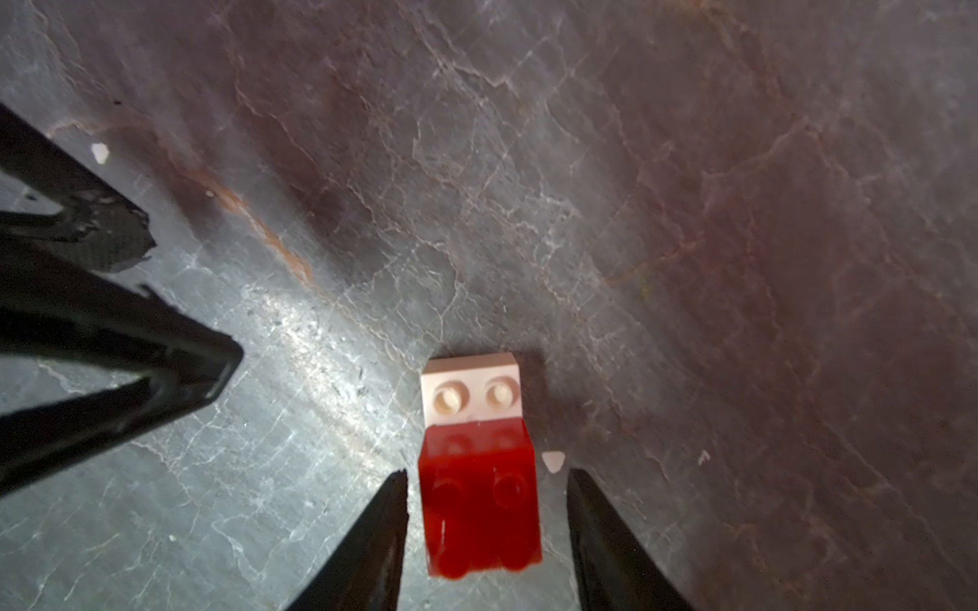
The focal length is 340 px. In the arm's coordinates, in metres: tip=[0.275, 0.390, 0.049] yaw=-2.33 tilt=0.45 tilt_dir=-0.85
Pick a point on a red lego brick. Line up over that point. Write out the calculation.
Red lego brick: pixel (477, 463)
Where the gripper would land: (485, 495)
Gap right in the image ≈ -0.003 m
Gap up in the image ≈ 0.010 m
Image right, in the arm's axes = (cos(yaw), sin(yaw)) = (cos(-2.33), sin(-2.33)) = (-0.688, -0.725)
Image up, in the arm's axes = (-sin(yaw), cos(yaw)) = (0.725, -0.688)
Move = gap right × image right + gap up × image up = -0.003 × (-0.688, -0.725) + 0.010 × (0.725, -0.688) = (0.009, -0.005) m
New position = tip + move = (0.275, 0.390) + (0.009, -0.005) = (0.284, 0.385) m
Length of the move = √(0.009² + (-0.005)²) = 0.010 m
Lined up to begin with (within 0.02 m)? 0.010 < 0.02, so yes
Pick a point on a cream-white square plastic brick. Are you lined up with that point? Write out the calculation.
Cream-white square plastic brick: pixel (470, 387)
Where the gripper would land: (485, 495)
Gap right in the image ≈ -0.004 m
Gap up in the image ≈ 0.025 m
Image right, in the arm's axes = (cos(yaw), sin(yaw)) = (cos(-2.33), sin(-2.33)) = (-0.688, -0.725)
Image up, in the arm's axes = (-sin(yaw), cos(yaw)) = (0.725, -0.688)
Move = gap right × image right + gap up × image up = -0.004 × (-0.688, -0.725) + 0.025 × (0.725, -0.688) = (0.021, -0.014) m
New position = tip + move = (0.275, 0.390) + (0.021, -0.014) = (0.296, 0.376) m
Length of the move = √(0.021² + (-0.014)²) = 0.025 m
Lined up (within 0.02 m)? 0.025 ≥ 0.02, so no
